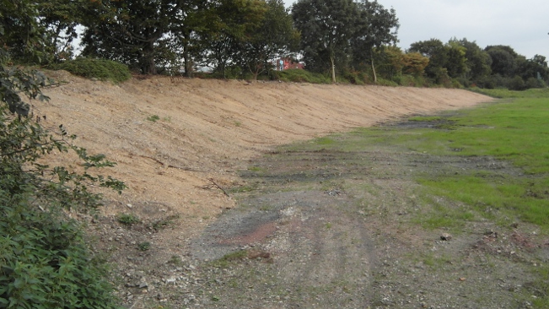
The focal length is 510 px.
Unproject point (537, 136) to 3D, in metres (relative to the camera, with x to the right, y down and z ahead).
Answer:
(9.43, -0.65, 18.27)

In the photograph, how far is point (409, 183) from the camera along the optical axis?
426 inches

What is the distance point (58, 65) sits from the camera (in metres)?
16.6

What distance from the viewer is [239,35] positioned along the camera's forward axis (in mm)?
24257

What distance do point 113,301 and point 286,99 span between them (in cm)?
2415

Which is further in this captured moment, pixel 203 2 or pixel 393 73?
pixel 393 73

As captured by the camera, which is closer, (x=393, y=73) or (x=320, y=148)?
(x=320, y=148)

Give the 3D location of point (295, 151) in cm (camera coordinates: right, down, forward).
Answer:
(68, -9, 1641)

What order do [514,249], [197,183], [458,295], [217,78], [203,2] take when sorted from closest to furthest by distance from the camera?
[458,295] < [514,249] < [197,183] < [203,2] < [217,78]

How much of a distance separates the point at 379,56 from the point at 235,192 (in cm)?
4624

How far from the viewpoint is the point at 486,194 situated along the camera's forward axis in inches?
384

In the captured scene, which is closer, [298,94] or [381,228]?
[381,228]

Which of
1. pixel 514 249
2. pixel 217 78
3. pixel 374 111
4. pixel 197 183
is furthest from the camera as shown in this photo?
pixel 374 111

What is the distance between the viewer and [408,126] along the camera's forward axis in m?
26.5

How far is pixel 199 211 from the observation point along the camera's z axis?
880 centimetres

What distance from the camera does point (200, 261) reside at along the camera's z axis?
657 cm

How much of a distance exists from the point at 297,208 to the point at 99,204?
164 inches

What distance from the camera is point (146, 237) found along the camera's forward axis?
7264 millimetres

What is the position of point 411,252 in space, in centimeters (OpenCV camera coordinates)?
(184, 131, 677)

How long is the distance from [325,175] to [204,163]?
11.1 feet

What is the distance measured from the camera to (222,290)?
18.6 feet

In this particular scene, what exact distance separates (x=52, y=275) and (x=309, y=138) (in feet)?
54.3

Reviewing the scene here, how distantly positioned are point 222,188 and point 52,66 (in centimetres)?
891
